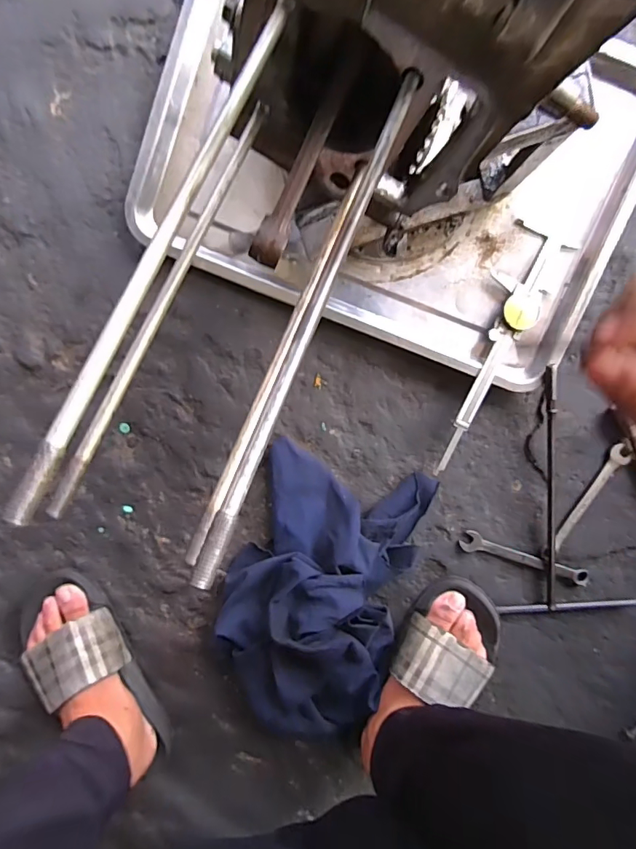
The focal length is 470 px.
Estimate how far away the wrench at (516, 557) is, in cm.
55.5
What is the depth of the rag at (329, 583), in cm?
54.6
